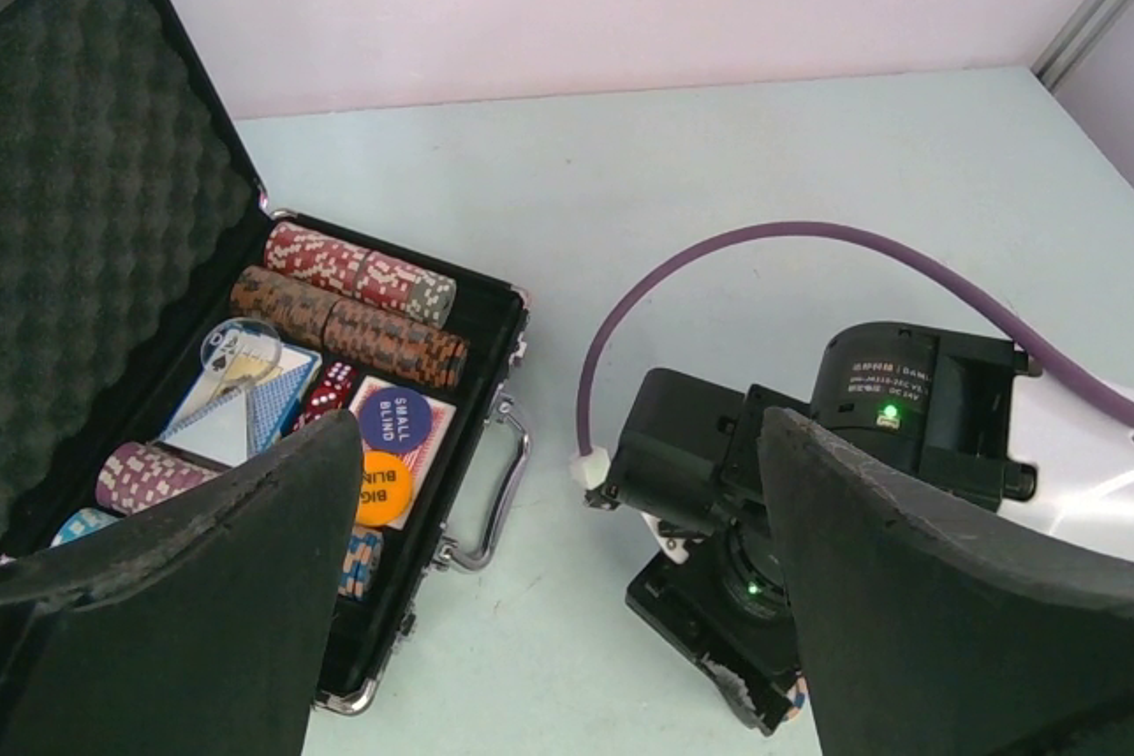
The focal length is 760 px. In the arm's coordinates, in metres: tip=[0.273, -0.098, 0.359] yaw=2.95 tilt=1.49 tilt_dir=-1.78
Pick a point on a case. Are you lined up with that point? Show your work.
Case: at (48, 219)
Going straight down, the gripper lands at: (477, 708)
Offset right in the image ~ -0.246 m
Offset up in the image ~ 0.208 m
Image right, in the arm's axes = (cos(yaw), sin(yaw)) = (cos(2.95), sin(2.95)) = (-0.982, 0.190)
Image up, in the arm's axes = (-sin(yaw), cos(yaw)) = (-0.190, -0.982)
Move = offset right * image right + offset up * image up = -0.246 * (-0.982, 0.190) + 0.208 * (-0.190, -0.982) = (0.202, -0.251) m
New position = tip + move = (0.273, -0.098) + (0.202, -0.251) = (0.475, -0.349) m
Length of the move = sqrt(0.202**2 + (-0.251)**2) = 0.322 m
Lined up (within 0.02 m)? 0.322 >= 0.02, so no
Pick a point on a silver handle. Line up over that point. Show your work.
Silver handle: at (451, 554)
Going straight down, the gripper lands at: (477, 708)
Offset right in the image ~ -0.022 m
Offset up in the image ~ 0.081 m
Image right, in the arm's axes = (cos(yaw), sin(yaw)) = (cos(2.95), sin(2.95)) = (-0.982, 0.190)
Image up, in the arm's axes = (-sin(yaw), cos(yaw)) = (-0.190, -0.982)
Move = offset right * image right + offset up * image up = -0.022 * (-0.982, 0.190) + 0.081 * (-0.190, -0.982) = (0.006, -0.084) m
New position = tip + move = (0.273, -0.098) + (0.006, -0.084) = (0.279, -0.182) m
Length of the move = sqrt(0.006**2 + (-0.084)**2) = 0.084 m
Already lined up (within 0.02 m)? 0.084 >= 0.02, so no
